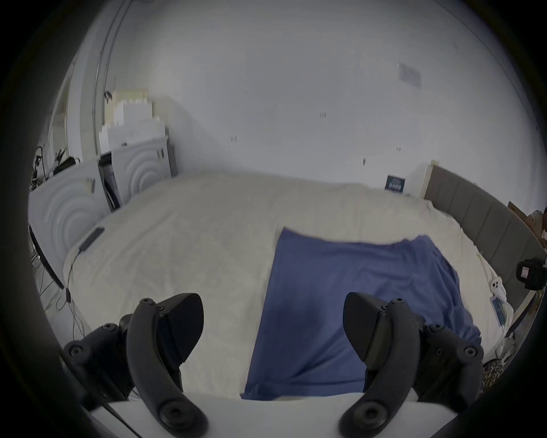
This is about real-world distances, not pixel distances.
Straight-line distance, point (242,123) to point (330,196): eighty-three centimetres.
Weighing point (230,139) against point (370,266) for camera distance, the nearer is point (370,266).
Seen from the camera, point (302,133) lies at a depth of one hundred one centimetres.
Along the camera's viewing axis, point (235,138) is one hundred ten centimetres out.
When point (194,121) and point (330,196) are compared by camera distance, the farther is point (194,121).
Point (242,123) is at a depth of one hundred four centimetres.
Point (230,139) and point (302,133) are fifty-five centimetres apart.
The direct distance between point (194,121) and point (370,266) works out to one hundred forty-nine centimetres.
